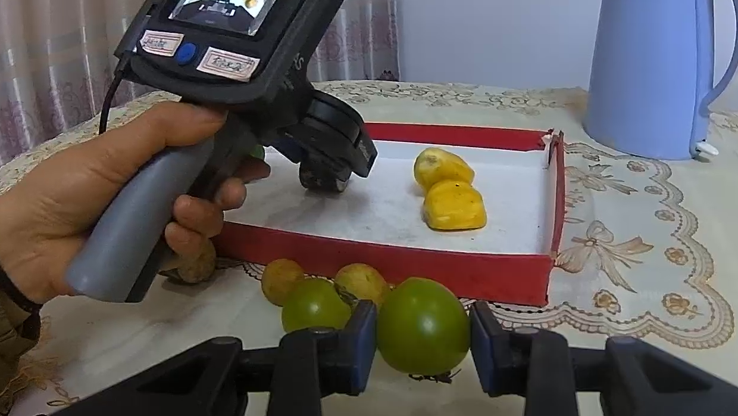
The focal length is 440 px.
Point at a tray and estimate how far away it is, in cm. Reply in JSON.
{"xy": [388, 257], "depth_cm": 24.1}
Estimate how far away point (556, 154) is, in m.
0.362
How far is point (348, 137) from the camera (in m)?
0.233
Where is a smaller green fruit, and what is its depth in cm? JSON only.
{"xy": [314, 307], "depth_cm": 20.6}
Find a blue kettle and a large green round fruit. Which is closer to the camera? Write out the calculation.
Blue kettle: at (656, 51), depth ≈ 38.7 cm
Large green round fruit: at (424, 325), depth ≈ 12.7 cm
Compare the depths: 12.7 < 38.7
Closer: large green round fruit
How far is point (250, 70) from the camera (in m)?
0.167
